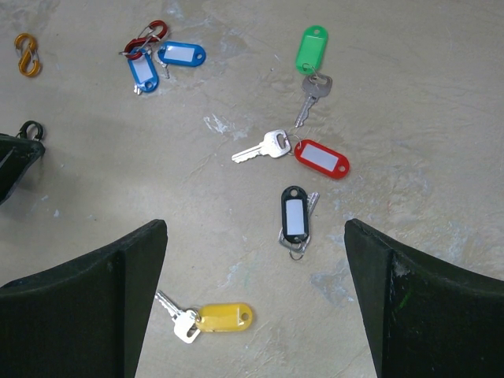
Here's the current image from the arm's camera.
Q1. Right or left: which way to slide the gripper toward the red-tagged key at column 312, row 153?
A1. Right.

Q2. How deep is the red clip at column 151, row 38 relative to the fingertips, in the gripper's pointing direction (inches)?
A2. 9.0 inches.

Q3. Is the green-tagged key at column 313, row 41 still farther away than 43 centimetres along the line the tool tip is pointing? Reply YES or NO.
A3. NO.

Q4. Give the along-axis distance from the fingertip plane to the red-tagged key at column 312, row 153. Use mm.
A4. 109 millimetres.

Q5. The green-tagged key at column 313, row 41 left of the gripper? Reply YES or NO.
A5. NO.

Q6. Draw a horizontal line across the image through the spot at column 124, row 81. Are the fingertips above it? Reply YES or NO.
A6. NO.

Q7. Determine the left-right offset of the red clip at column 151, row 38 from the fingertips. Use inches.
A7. 4.1 inches to the left.

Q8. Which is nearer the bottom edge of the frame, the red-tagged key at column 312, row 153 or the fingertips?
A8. The fingertips.

